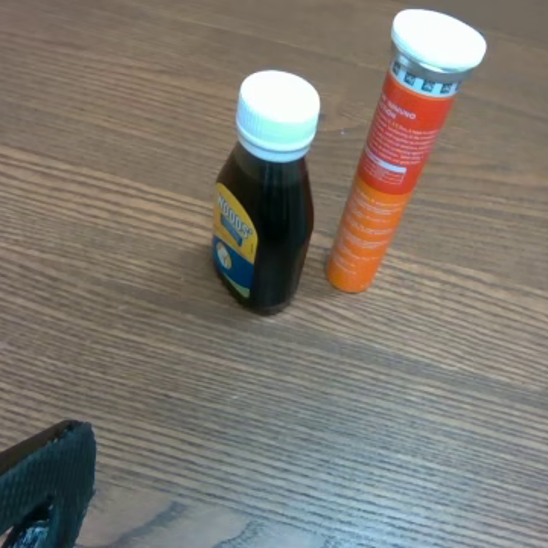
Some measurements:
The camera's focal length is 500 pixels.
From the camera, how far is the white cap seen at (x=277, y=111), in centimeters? 17.2
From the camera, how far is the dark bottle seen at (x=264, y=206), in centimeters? 19.9
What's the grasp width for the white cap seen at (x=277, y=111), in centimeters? 2.8
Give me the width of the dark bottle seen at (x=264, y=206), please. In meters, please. 0.039
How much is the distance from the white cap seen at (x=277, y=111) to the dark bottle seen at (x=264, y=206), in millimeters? 41
